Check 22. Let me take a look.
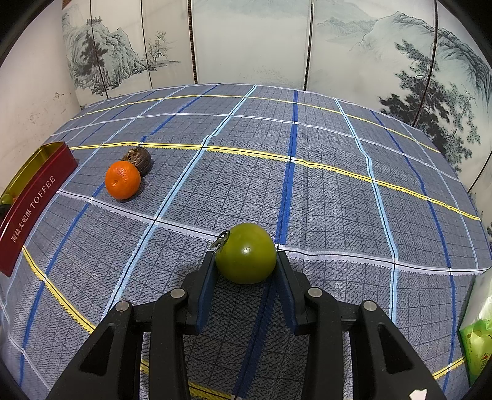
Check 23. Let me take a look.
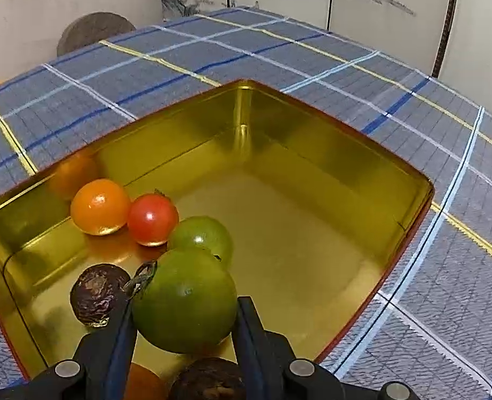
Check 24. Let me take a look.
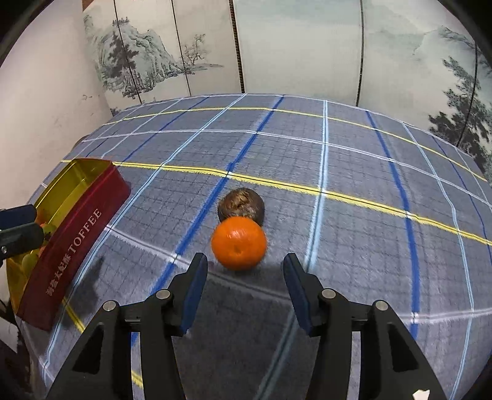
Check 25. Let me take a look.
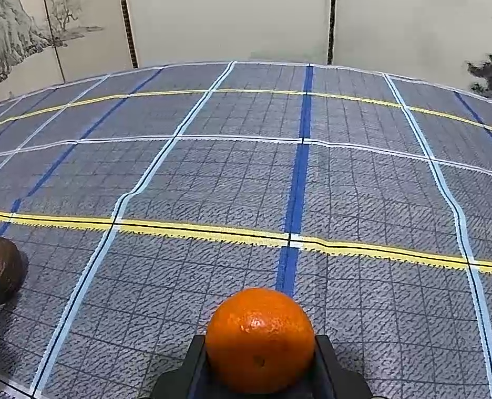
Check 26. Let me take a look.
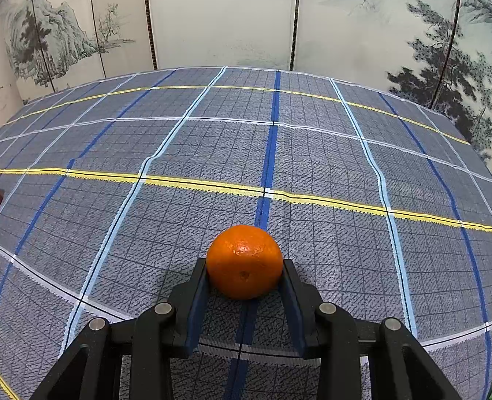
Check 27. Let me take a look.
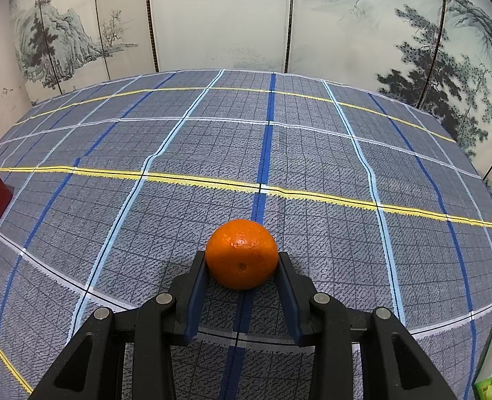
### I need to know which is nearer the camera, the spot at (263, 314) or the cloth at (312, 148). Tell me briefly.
The spot at (263, 314), it seems.

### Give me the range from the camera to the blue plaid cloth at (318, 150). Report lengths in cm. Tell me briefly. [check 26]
20.5 cm.

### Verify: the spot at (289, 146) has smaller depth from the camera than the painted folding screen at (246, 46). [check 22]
yep

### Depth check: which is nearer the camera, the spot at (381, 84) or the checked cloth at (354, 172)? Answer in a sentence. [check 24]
Pretty sure it's the checked cloth at (354, 172).

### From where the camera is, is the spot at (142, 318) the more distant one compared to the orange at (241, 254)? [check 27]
nope

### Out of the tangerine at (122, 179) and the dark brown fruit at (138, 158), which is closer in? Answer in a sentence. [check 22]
The tangerine is in front.

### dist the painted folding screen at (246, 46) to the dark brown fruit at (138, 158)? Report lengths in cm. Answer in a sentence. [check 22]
I'd say 72.4 cm.

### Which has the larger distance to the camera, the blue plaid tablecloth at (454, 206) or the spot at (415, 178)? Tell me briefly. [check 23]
The blue plaid tablecloth at (454, 206).

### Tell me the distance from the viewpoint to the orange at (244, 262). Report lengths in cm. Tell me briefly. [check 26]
Approximately 9.7 cm.

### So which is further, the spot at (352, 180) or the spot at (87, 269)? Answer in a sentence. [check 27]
The spot at (352, 180) is farther.

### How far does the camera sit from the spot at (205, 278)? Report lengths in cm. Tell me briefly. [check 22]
Roughly 8.7 cm.

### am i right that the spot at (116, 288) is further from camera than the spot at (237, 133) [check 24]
nope

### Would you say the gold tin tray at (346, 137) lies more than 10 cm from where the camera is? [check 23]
yep

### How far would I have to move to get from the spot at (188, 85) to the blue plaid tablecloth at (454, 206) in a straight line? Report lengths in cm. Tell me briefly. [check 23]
29.9 cm or so.

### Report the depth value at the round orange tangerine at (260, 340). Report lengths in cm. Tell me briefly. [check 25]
Approximately 9.1 cm.

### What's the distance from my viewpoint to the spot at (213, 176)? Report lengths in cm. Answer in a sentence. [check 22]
Its depth is about 18.3 cm.

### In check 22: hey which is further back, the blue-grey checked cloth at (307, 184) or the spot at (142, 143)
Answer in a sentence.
The spot at (142, 143) sits farther back.

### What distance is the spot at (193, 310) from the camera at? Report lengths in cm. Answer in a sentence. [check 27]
The camera is 7.3 cm from the spot at (193, 310).

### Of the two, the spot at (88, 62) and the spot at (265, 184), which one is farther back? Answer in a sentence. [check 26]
The more distant is the spot at (88, 62).

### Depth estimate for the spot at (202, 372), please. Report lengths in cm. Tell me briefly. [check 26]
Roughly 8.6 cm.

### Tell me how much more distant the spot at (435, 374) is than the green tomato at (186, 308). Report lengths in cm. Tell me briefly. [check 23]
5.5 cm behind.

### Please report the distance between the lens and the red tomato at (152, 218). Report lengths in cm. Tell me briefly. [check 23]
18.1 cm, roughly.

